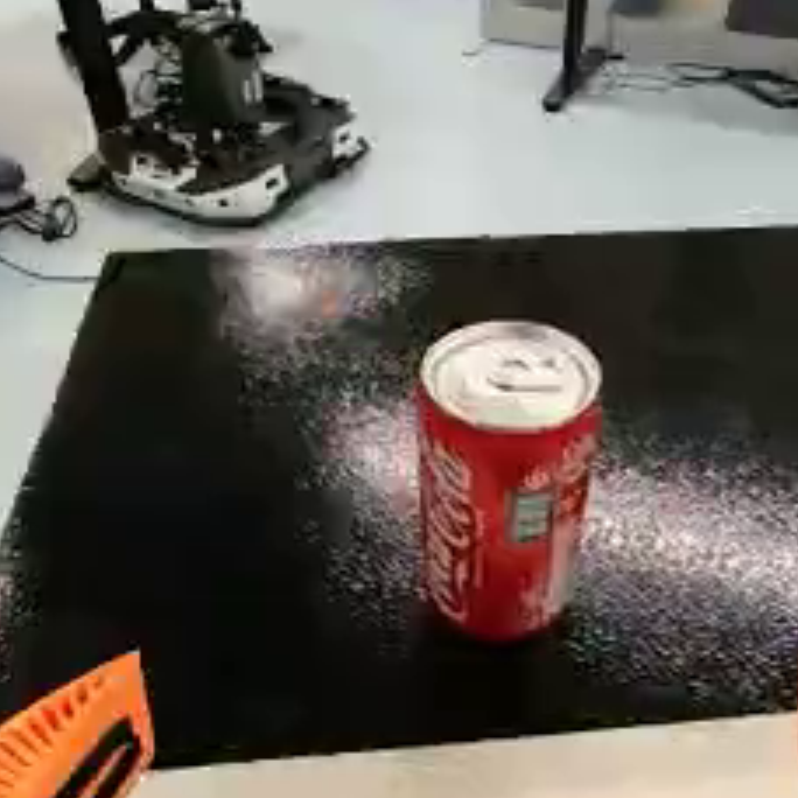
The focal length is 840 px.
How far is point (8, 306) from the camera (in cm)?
188.5
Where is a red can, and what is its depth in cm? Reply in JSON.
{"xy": [509, 390], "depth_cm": 25.5}
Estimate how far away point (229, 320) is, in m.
0.45
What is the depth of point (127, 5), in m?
3.48
